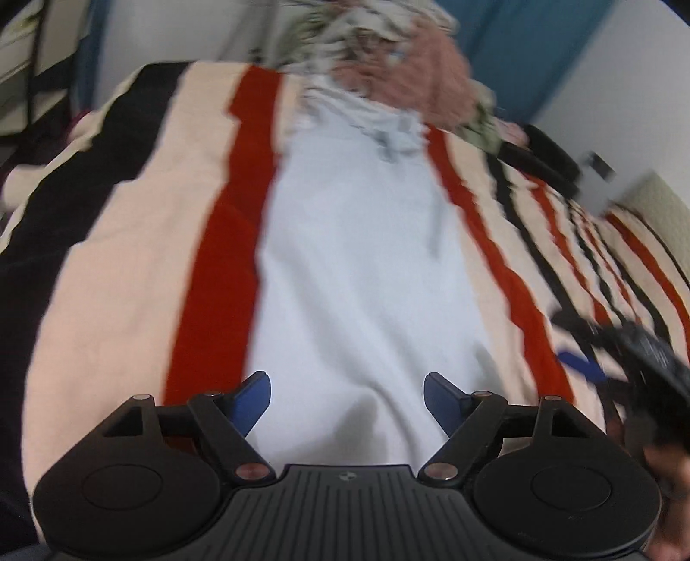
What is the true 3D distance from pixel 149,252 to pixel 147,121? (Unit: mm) 226 millimetres
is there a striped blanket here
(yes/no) yes
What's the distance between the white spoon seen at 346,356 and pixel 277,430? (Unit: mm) no white spoon in view
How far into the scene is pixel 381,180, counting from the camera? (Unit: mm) 429 millimetres
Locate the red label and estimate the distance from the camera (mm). not in this picture
